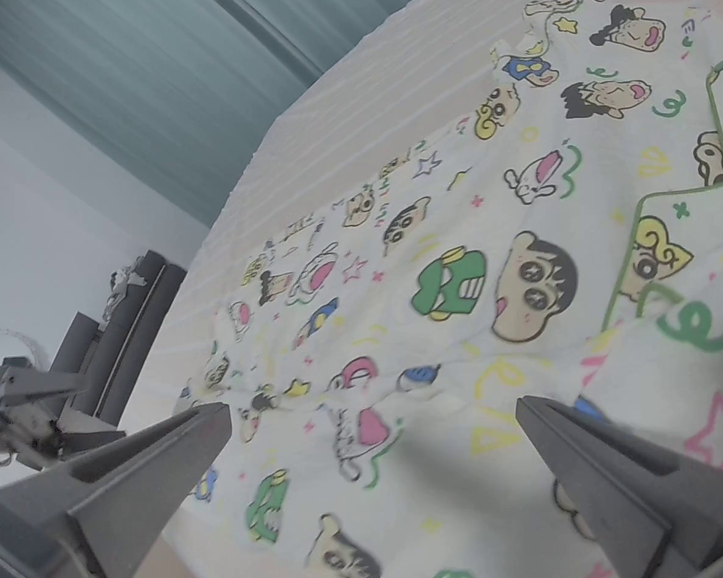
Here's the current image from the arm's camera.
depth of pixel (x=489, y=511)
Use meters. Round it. Roughly 0.10 meters from the viewpoint.
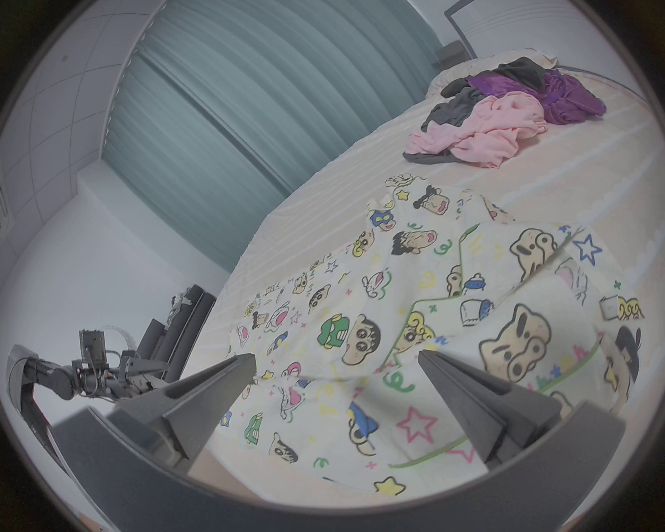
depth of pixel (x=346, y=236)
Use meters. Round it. Roughly 0.35 meters from the viewpoint.
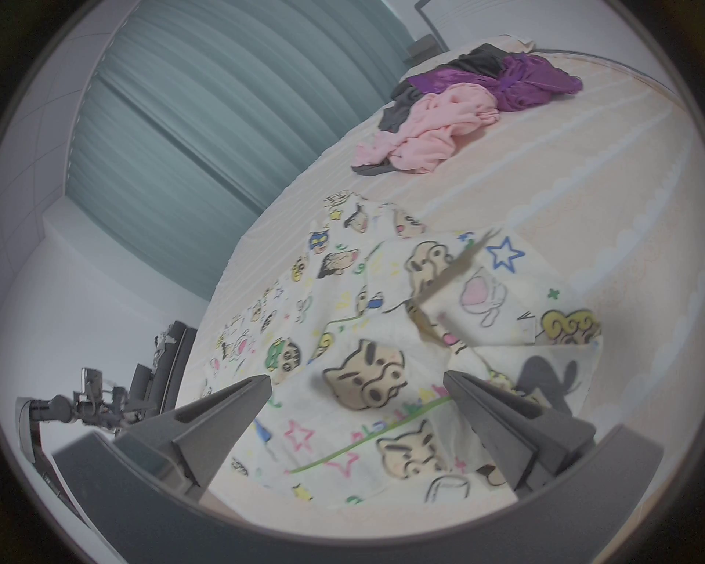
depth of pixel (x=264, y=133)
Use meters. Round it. Roughly 1.05 meters from the viewpoint.
